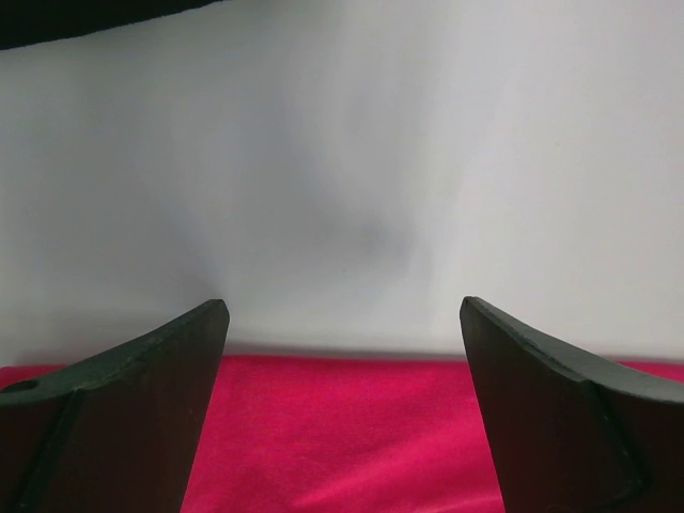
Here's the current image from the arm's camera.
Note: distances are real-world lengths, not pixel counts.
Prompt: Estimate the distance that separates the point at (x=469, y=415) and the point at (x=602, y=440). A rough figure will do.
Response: 0.13 metres

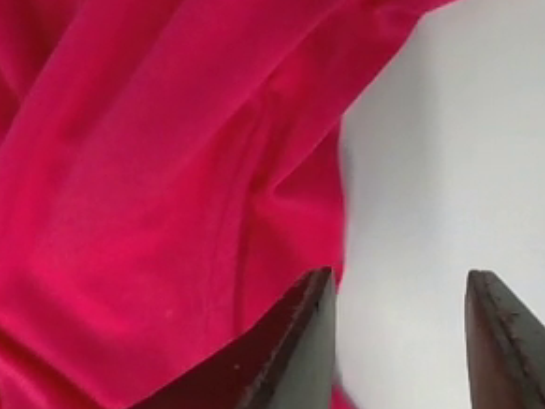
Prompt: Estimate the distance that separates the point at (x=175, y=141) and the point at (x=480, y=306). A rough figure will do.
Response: 0.10 metres

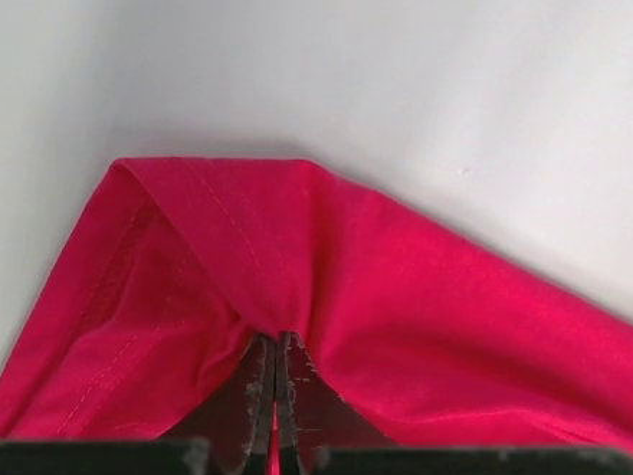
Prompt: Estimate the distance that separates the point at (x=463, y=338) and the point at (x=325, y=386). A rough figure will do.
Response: 0.08 metres

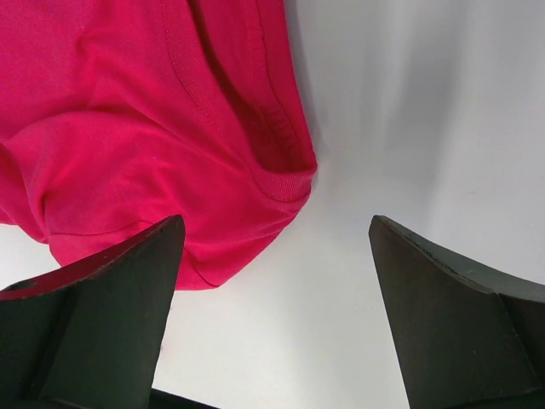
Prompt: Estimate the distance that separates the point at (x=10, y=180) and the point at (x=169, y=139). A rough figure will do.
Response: 0.14 metres

